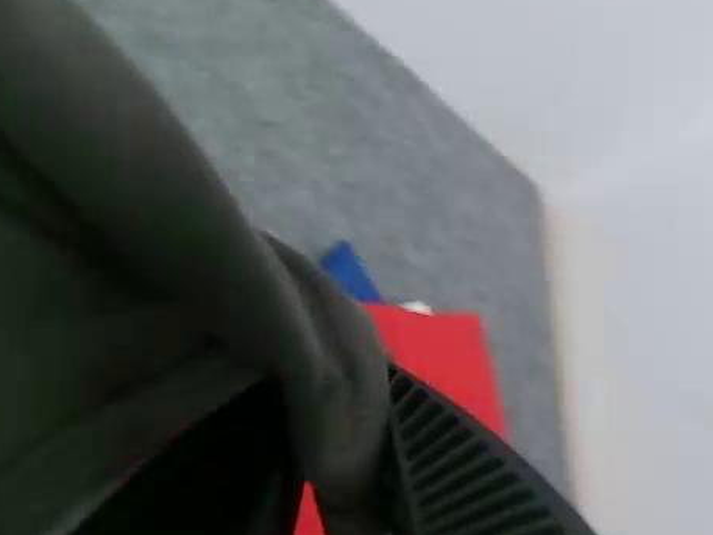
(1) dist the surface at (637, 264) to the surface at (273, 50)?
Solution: 35.2cm
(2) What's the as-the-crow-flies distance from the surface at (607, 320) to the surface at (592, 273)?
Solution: 4.5cm
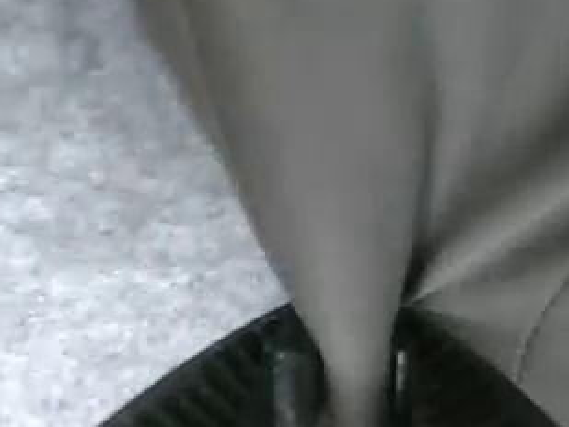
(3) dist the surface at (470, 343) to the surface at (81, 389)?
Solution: 6.6cm
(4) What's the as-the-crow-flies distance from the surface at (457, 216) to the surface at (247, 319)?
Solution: 3.7cm
